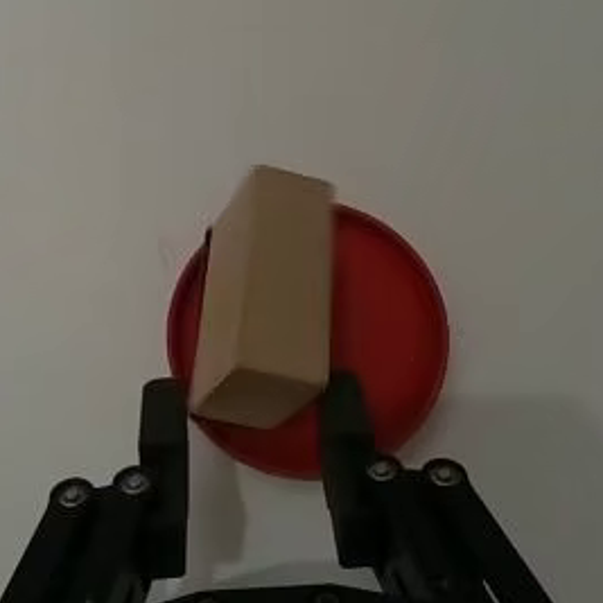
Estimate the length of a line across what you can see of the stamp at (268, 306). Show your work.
Physical span ≈ 5.1 cm
Endpoints: (253, 427), (285, 171)
Span in pixels = sqrt((285 - 253)^2 + (427 - 171)^2) = 258 px
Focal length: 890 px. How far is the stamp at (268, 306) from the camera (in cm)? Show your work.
Distance = focal length * physical span / span in pixels = 890 * 5.1 / 258 = 17.6 cm
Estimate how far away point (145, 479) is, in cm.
14.8
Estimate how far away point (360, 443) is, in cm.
15.3
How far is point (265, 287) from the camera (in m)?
0.167
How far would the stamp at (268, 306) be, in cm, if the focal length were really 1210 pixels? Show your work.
Distance = focal length * physical span / span in pixels = 1210 * 5.1 / 258 = 23.9 cm
